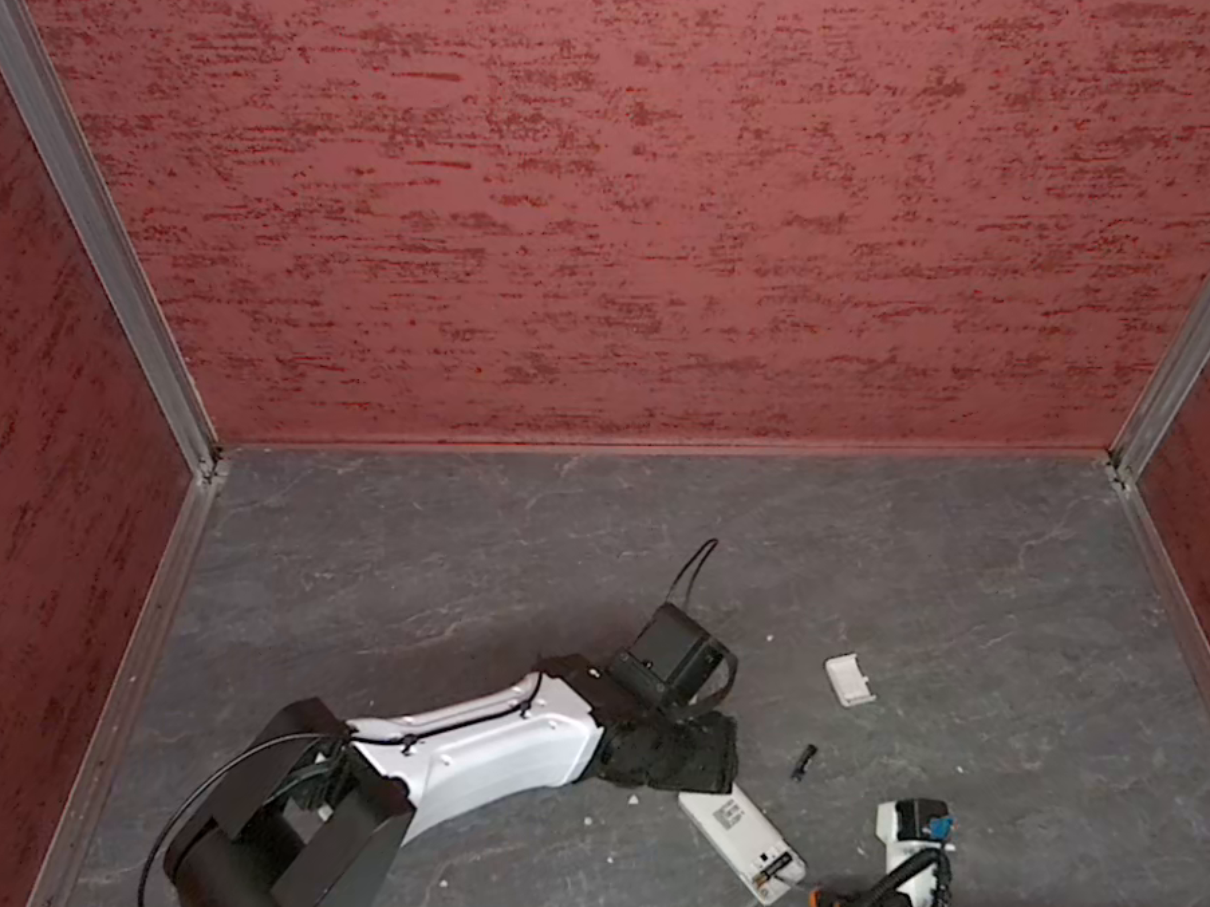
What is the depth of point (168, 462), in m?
1.207
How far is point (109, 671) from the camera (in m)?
1.068
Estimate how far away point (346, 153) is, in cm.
95.3
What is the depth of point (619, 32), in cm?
86.7
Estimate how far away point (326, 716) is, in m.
0.515
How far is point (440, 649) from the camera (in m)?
1.055
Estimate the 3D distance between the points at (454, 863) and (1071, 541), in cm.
79.6
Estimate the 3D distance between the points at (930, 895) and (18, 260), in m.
0.962
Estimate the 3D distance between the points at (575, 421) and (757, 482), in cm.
24.5
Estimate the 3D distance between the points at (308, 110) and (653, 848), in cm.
77.3
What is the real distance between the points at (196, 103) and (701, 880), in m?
0.873
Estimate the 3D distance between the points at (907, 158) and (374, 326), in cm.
60.7
